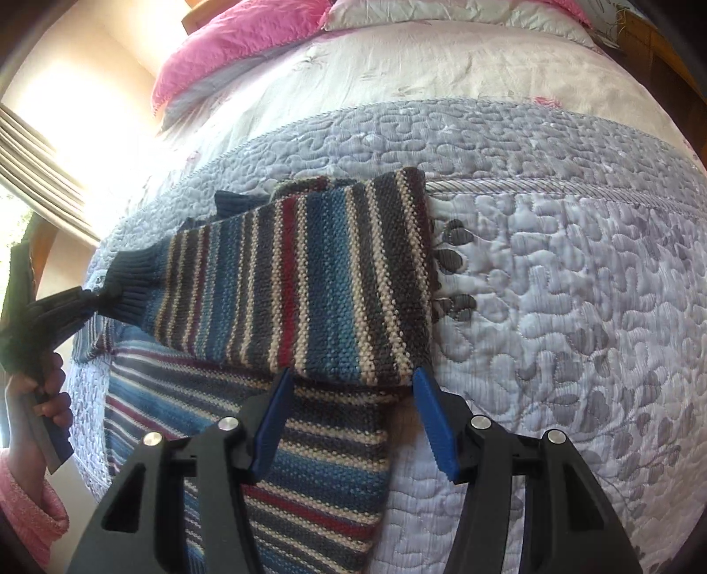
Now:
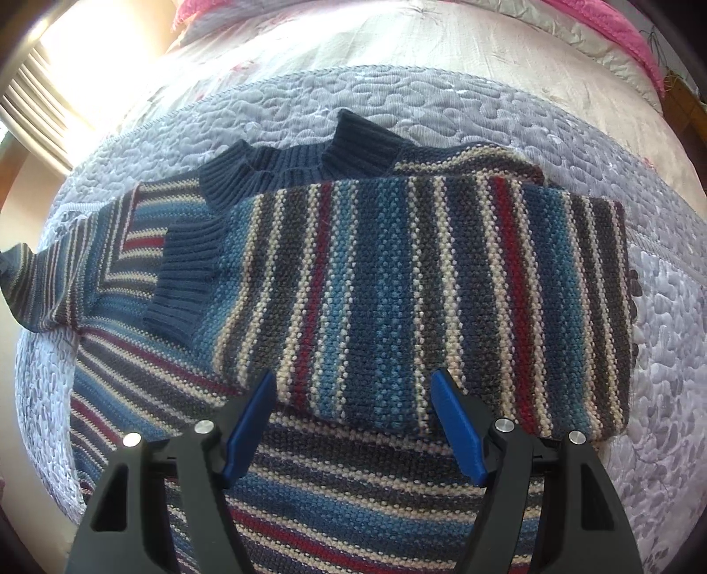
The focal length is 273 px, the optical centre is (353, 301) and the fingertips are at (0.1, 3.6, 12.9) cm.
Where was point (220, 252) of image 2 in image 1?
[152, 269]
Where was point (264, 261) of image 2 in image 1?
[176, 274]
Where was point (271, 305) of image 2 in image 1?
[181, 300]
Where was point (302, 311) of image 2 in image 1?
[194, 301]
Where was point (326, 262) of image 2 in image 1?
[204, 272]
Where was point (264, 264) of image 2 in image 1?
[176, 276]
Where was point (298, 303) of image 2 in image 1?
[192, 297]
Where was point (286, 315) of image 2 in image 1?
[188, 304]
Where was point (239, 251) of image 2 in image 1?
[163, 269]
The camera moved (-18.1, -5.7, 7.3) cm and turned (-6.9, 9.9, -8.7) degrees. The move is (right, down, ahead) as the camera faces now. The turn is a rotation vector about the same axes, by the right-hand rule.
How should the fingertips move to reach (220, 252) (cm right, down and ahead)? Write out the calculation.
Match in image 1: (152, 269)
Lens distortion: too large to triangulate
Depth ≈ 17.4 cm
Right of the camera ≈ -9.4 cm
Down from the camera ≈ -3.4 cm
Offset = (right, down, depth) - fingertips = (-9.4, -3.4, 17.4) - (0.1, 3.6, 12.9) = (-9.5, -7.0, 4.5) cm
Would closing now pinch that exact spot? no
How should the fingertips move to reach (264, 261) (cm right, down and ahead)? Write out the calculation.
Match in image 1: (176, 274)
Lens distortion: too large to triangulate
Depth ≈ 16.6 cm
Right of the camera ≈ -5.6 cm
Down from the camera ≈ -2.5 cm
Offset = (right, down, depth) - fingertips = (-5.6, -2.5, 16.6) - (0.1, 3.6, 12.9) = (-5.7, -6.1, 3.7) cm
Would closing now pinch that exact spot? no
